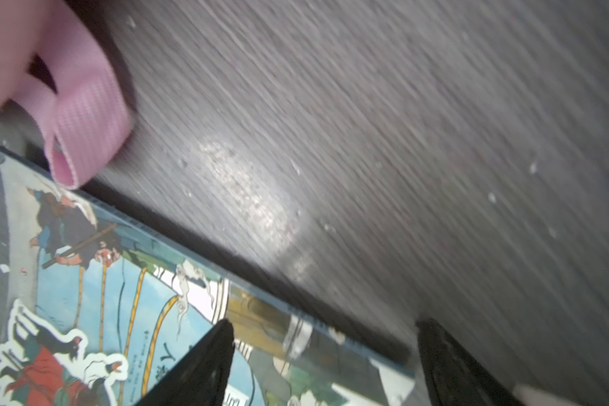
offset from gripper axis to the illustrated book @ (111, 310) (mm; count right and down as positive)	-129, 27
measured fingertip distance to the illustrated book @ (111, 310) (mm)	135
